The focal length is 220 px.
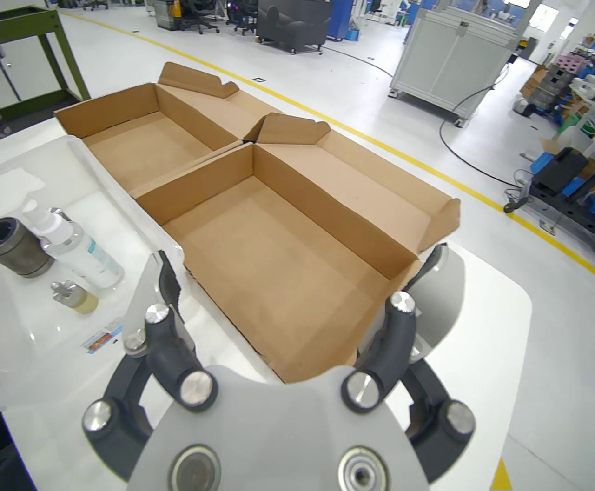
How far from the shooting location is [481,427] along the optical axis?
0.763ft

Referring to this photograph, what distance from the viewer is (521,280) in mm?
1103

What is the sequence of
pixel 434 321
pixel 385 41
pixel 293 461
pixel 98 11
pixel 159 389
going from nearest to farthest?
pixel 293 461, pixel 434 321, pixel 159 389, pixel 98 11, pixel 385 41

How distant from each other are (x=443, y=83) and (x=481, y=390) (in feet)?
9.119

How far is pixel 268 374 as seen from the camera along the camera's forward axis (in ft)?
0.813

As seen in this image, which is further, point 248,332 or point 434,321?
point 248,332

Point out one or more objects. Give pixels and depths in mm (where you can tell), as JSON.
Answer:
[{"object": "dark sleeve", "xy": [18, 251]}, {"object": "spray bottle", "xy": [84, 256], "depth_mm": 235}, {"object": "small metal fitting", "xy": [75, 296], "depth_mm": 241}]

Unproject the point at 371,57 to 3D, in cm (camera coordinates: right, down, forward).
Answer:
(144.6, -309.3, 368.9)

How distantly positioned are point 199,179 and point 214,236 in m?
0.095

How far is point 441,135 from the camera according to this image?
204.1 centimetres

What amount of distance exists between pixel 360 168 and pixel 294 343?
1.311 ft

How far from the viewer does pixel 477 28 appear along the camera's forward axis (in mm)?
1652

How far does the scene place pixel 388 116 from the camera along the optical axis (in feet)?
7.153

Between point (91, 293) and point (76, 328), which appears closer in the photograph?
point (76, 328)

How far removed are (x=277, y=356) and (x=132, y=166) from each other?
432 mm

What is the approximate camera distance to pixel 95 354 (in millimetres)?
243

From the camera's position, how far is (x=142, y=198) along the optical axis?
0.986 ft

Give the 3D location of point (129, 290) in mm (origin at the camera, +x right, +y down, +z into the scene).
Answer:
(-212, 73, 290)
